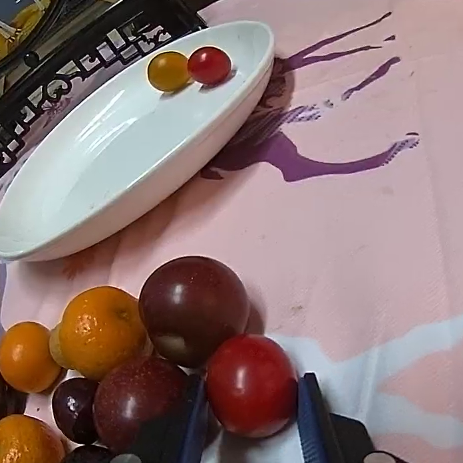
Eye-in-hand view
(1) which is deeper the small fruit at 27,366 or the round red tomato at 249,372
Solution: The small fruit sits farther back.
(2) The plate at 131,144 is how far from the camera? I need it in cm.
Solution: It's about 29.4 cm away.
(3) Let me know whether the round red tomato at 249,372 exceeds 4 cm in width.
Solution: no
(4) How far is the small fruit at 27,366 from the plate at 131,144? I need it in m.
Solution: Close to 0.190 m.
